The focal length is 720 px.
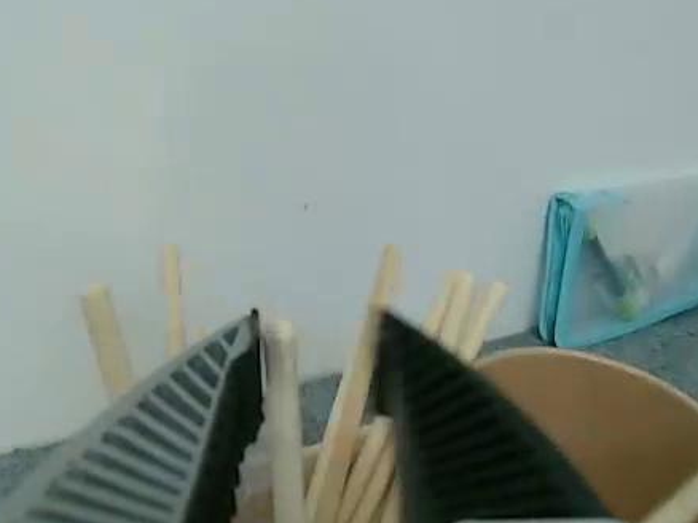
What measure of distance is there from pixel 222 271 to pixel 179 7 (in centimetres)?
14.9

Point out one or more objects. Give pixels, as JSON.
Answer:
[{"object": "blue pouch", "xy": [646, 251]}, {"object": "cups", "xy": [612, 424]}]

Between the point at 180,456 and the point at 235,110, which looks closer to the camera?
the point at 180,456

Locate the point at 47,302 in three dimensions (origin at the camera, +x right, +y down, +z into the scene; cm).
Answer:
(-15.4, 2.1, 36.7)

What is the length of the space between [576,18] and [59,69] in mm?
305

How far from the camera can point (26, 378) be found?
1.238 ft

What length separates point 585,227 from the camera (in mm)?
504

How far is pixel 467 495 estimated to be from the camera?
0.286ft

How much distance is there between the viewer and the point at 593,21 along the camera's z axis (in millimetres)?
449

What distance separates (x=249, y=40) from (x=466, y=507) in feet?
0.978

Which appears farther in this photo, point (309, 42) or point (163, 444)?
point (309, 42)

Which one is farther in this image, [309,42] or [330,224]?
[330,224]

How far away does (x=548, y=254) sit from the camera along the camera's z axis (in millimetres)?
519

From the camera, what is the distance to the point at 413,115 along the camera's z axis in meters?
0.416

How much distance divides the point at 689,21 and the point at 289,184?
31.1 centimetres

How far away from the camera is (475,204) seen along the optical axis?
476mm

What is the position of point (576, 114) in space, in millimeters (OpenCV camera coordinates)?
(153, -99, 483)

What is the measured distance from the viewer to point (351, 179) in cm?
41.7
